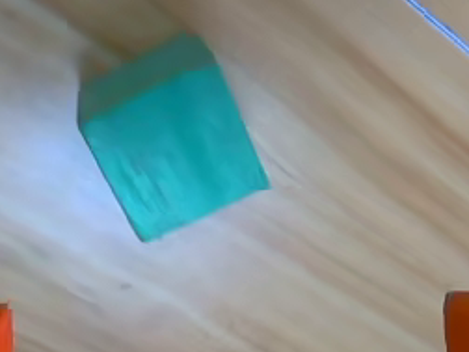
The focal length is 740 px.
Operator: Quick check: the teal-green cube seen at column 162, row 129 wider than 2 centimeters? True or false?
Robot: True.
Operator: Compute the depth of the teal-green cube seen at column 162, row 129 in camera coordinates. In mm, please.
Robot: About 195 millimeters from the camera.
